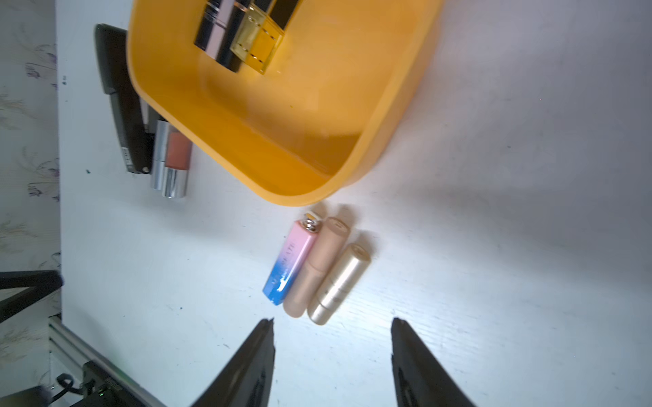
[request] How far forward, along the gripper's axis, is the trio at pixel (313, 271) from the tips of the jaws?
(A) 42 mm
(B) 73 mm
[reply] B
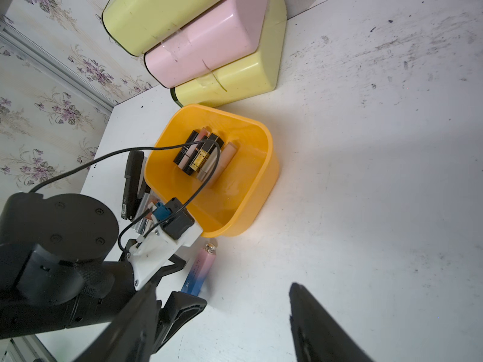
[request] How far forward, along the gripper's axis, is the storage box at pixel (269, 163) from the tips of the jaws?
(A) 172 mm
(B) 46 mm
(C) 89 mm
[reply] A
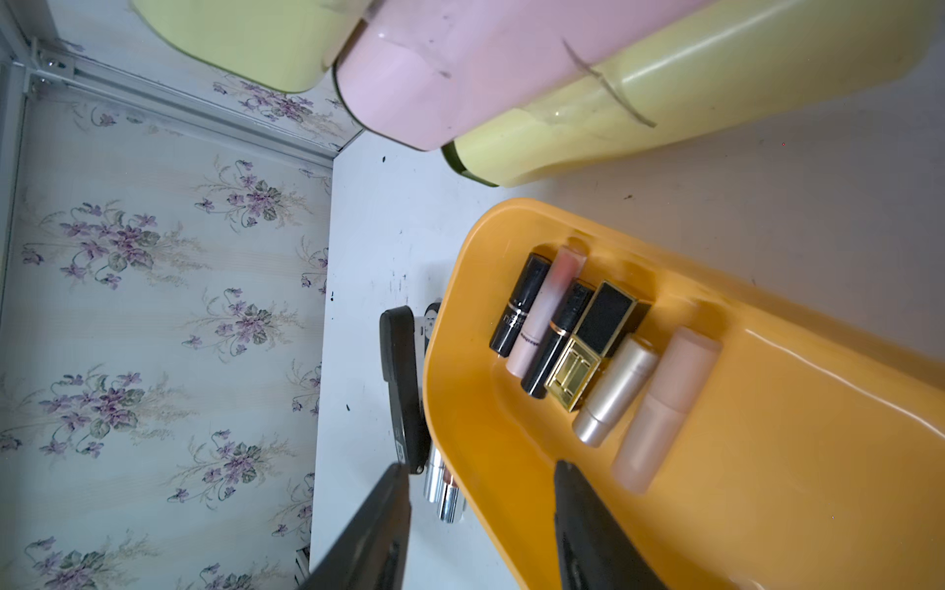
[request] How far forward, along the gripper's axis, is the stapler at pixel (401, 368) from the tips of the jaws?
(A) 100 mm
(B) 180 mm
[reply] B
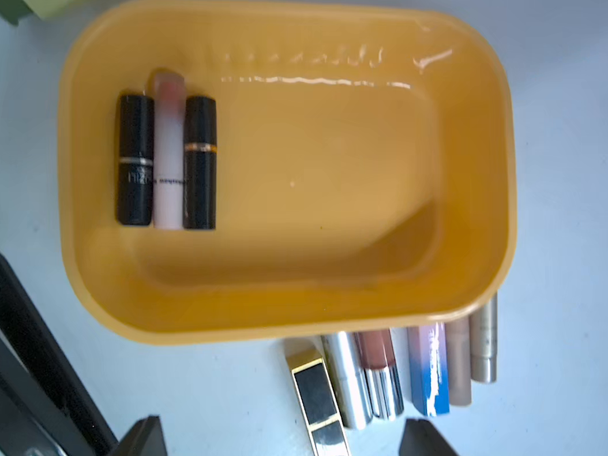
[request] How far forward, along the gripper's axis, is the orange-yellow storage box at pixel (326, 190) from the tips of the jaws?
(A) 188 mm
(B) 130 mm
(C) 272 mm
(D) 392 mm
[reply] A
